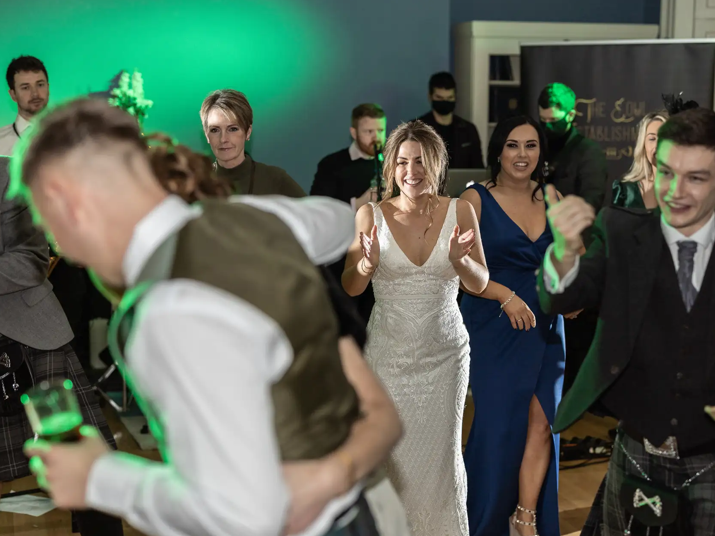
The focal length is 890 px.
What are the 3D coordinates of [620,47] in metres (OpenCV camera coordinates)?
(2.17, -1.82, 7.36)

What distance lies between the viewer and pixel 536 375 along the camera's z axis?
3875mm

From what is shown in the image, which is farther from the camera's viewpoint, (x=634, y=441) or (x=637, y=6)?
(x=637, y=6)

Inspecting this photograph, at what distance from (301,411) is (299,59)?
6384 millimetres

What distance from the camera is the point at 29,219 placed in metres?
3.07

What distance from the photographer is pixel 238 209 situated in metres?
1.26

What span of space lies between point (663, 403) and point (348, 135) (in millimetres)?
5544

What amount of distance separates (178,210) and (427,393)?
2607mm

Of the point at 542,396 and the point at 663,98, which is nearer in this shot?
the point at 542,396

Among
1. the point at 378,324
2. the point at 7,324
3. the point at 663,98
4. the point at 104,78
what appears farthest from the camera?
the point at 104,78

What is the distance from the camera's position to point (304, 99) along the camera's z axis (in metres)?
7.33

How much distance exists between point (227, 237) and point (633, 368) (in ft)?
4.55

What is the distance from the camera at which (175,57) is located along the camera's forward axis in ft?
22.7

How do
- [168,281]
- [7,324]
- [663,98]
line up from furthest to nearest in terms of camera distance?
[663,98], [7,324], [168,281]

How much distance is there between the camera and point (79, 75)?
6.66m

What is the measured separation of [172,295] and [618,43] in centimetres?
695

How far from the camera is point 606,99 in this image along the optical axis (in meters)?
7.42

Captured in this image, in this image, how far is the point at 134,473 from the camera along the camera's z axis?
1.16 metres

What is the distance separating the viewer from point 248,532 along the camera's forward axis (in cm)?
106

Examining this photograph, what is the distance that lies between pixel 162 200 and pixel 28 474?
2252 mm

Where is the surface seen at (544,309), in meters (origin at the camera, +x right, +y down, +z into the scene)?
(0.46, 0.10, 2.19)

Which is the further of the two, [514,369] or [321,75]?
[321,75]

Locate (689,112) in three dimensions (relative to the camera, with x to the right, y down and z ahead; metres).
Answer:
(0.82, -0.38, 2.20)
